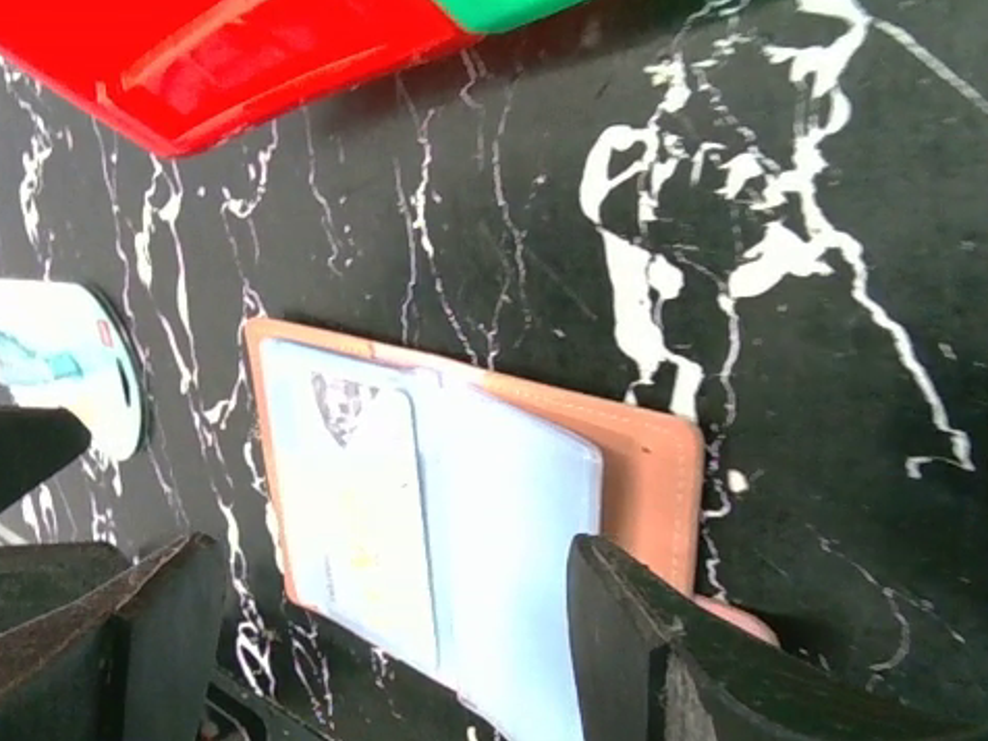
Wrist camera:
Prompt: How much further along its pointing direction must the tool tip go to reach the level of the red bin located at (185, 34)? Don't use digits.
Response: four inches

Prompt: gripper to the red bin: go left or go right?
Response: left

